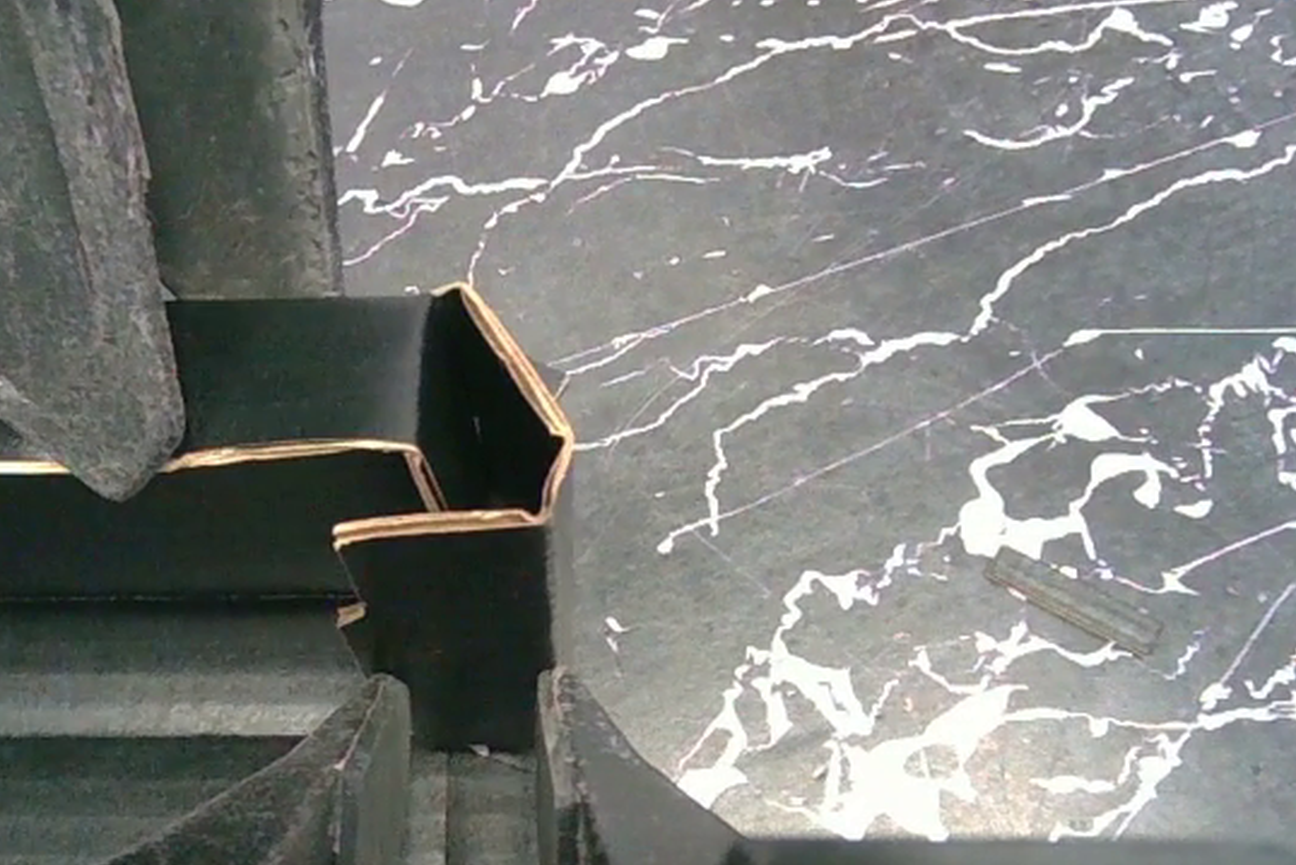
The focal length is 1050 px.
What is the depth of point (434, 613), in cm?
13.5
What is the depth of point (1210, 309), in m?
0.204
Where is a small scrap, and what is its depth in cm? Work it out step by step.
Location: (1082, 603)
Opposite edges: (991, 559), (1155, 641)
Size in pixels = √((1155 - 991)² + (641 - 559)²) = 183 px
Physical size ≈ 3.0 cm
Distance from the camera = focal length · physical size / size in pixels = 1050 · 3.0 / 183 = 17.2 cm
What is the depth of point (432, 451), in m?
0.117
